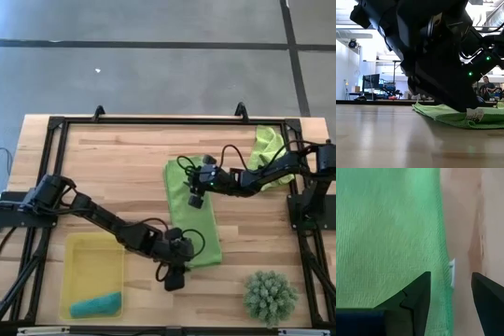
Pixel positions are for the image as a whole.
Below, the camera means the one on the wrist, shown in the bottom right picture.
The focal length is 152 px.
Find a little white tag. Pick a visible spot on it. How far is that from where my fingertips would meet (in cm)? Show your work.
Where the fingertips would meet: pixel (454, 279), depth: about 11.0 cm
Little white tag: pixel (452, 270), depth: about 11.6 cm
Forward = object depth - fingertip depth = 11.6 - 11.0 = 0.6 cm
Right of the fingertips: about -0.1 cm
Down from the fingertips: about -0.6 cm
Total distance = sqrt(forward^2 + right^2 + down^2) = sqrt(0.6^2 + (-0.1)^2 + (-0.6)^2) = 0.9 cm
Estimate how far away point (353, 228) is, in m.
0.104
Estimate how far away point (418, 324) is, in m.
0.069
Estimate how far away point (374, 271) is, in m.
0.101
